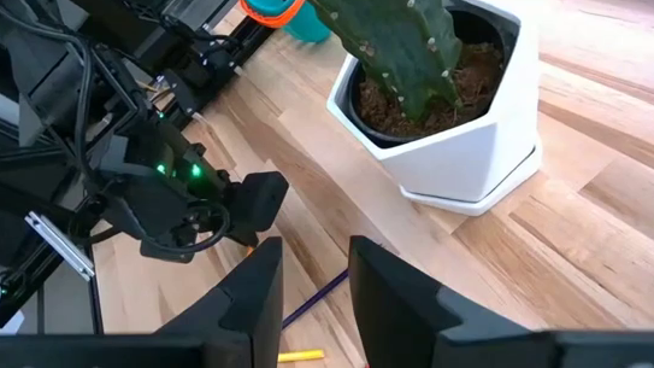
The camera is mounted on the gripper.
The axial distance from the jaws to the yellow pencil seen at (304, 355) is 19.9 cm.
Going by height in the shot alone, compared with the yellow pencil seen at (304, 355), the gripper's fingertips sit higher.
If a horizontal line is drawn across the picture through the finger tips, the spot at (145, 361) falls below it.
